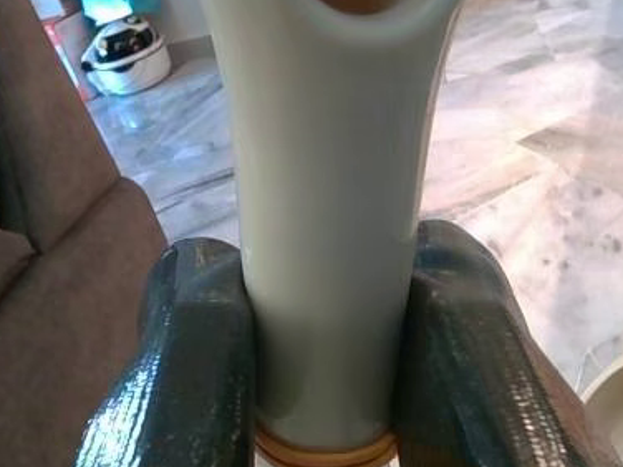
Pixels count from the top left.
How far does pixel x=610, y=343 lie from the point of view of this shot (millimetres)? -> 1054 mm
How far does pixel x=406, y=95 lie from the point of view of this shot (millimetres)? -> 66 mm
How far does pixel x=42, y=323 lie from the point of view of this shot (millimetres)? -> 828 mm
